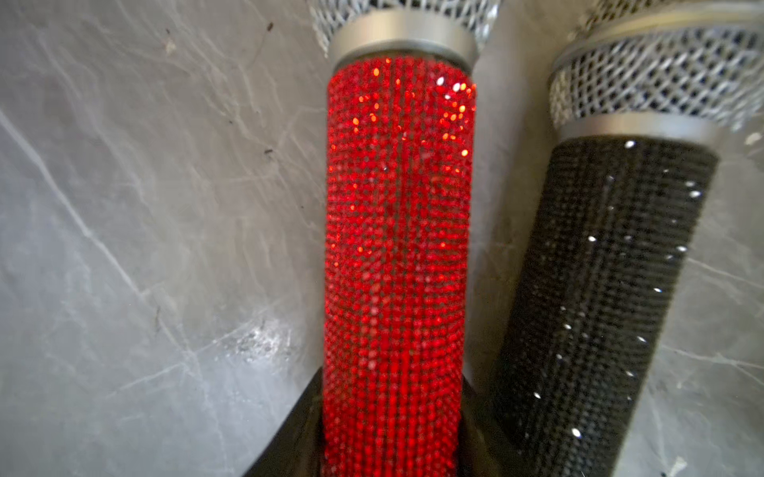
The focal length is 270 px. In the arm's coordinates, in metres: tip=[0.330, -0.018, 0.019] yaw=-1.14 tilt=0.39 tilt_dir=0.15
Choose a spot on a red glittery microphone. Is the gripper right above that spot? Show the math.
Red glittery microphone: pixel (401, 48)
Going straight down, the gripper lands at: (384, 382)
Gap right in the image: about 0.001 m
Gap up in the image: about 0.092 m
Image right, in the arm's axes = (cos(yaw), sin(yaw)) = (cos(-1.14), sin(-1.14)) = (0.418, -0.909)
Image up, in the arm's axes = (-sin(yaw), cos(yaw)) = (0.909, 0.418)
Move = gap right * image right + gap up * image up = 0.001 * (0.418, -0.909) + 0.092 * (0.909, 0.418) = (0.084, 0.038) m
Target = tip + move = (0.330, -0.018) + (0.084, 0.038) = (0.414, 0.020) m
Length of the move = sqrt(0.084^2 + 0.038^2) = 0.092 m
Lined up (within 0.02 m)? 0.092 >= 0.02, so no
